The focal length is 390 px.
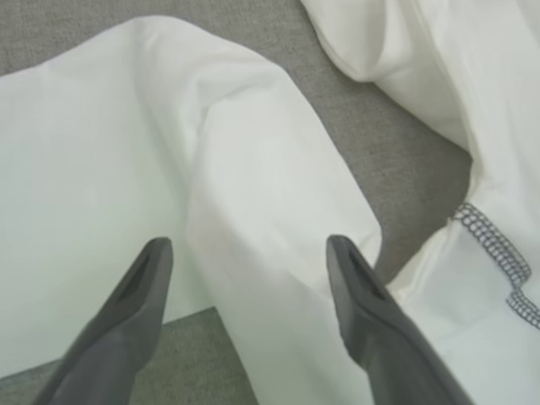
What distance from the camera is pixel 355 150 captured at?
0.182m

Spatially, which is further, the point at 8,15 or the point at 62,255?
the point at 8,15

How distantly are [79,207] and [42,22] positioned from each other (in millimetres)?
88

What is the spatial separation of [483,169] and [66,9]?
0.193 m

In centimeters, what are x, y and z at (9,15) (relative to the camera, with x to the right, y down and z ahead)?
(-11.3, -8.1, 16.2)

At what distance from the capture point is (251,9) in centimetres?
19.5

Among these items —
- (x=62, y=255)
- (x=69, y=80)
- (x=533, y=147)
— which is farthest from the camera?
(x=533, y=147)

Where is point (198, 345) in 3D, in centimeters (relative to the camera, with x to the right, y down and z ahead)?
(-2.6, 5.2, 13.8)

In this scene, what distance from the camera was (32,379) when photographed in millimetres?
121

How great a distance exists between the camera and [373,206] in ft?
0.575

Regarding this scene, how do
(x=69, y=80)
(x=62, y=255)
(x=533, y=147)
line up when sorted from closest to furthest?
(x=62, y=255) < (x=69, y=80) < (x=533, y=147)

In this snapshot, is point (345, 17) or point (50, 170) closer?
point (50, 170)

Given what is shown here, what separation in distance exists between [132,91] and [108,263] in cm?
7.3

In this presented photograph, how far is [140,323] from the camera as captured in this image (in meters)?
0.079

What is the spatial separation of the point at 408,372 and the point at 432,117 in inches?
5.86

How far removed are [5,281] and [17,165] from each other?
0.044 m

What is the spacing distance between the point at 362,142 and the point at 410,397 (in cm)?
13.2

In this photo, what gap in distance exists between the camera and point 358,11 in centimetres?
19.9

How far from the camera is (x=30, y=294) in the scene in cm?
12.8

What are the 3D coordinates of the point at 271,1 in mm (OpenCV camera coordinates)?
(0, -100, 200)

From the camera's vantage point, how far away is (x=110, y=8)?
17.5 centimetres

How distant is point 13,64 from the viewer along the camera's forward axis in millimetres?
155
